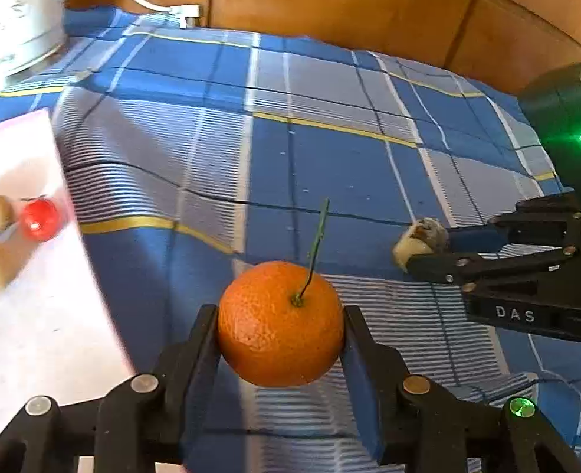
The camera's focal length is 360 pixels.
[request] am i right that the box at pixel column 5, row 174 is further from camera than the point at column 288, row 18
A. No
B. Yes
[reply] A
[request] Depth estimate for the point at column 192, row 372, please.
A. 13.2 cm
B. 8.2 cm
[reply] B
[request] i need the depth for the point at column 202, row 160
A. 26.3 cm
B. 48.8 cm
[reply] A
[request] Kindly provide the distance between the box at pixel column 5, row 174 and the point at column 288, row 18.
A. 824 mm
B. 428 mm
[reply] B
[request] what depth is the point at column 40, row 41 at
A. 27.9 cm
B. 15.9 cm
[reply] A
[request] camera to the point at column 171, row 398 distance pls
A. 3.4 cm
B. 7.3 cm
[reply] B
